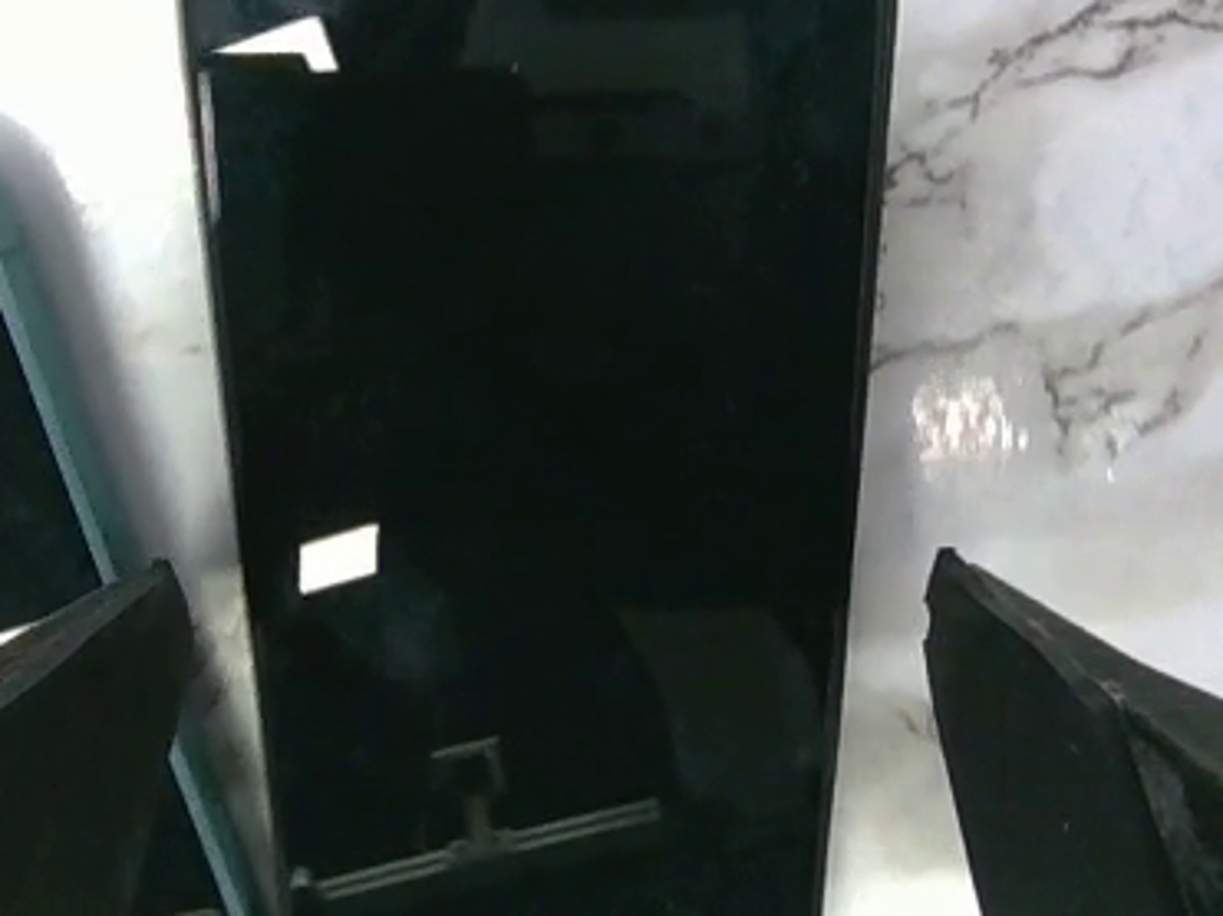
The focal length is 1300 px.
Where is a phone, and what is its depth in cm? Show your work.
Location: (542, 126)
Endpoints: (232, 446), (858, 446)
Apparent size = 858 - 232 = 626 px
True size ~ 7.2 cm
Distance from the camera = focal length * true size / apparent size = 1300 * 7.2 / 626 = 15.0 cm
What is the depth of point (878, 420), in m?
0.155
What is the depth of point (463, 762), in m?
0.164
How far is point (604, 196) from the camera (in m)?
0.139
